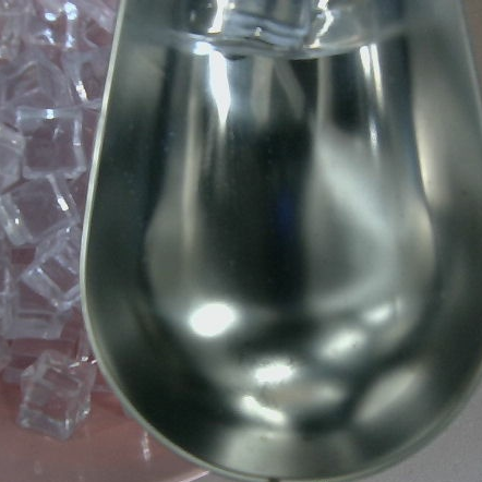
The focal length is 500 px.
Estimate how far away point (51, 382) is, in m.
0.194
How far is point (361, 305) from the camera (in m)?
0.134
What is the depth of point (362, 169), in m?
0.138
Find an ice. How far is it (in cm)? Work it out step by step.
Location: (57, 384)
Edges: (21, 382), (89, 406)
Size in pixels = sqrt((89 - 21)^2 + (406 - 382)^2) = 72 px
Physical size: about 2.7 cm
Distance from the camera = focal length * physical size / size in pixels = 500 * 2.7 / 72 = 18.8 cm
